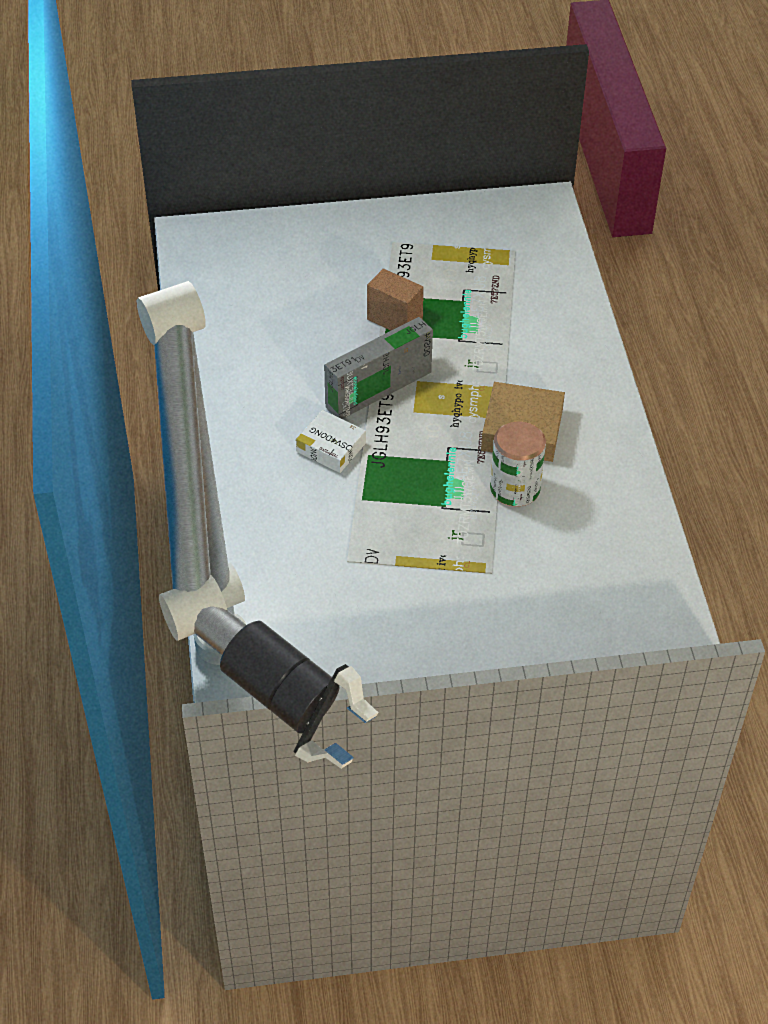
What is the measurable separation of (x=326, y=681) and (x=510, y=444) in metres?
0.708

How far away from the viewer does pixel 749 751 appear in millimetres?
3002

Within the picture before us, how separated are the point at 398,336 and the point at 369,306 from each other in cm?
15.1

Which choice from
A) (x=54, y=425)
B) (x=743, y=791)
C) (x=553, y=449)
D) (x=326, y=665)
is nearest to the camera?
(x=54, y=425)

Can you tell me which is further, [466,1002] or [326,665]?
[466,1002]

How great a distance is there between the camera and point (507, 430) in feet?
7.976

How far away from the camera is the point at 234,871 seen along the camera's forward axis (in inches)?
95.29

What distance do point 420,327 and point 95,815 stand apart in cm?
102.2

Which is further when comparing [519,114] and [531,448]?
[519,114]

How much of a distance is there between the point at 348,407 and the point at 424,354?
146 millimetres

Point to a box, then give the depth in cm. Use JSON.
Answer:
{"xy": [393, 300], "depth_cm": 266.2}

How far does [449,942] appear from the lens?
2693 millimetres

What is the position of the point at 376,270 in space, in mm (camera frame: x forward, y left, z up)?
(2811, 12, 398)

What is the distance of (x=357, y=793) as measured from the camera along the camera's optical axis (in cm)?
230.2

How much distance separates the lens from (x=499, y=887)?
2572mm

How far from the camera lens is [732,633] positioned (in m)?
3.166

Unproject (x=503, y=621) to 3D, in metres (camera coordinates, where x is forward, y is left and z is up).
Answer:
(2.355, -0.165, -0.151)

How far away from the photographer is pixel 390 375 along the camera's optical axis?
259.5cm
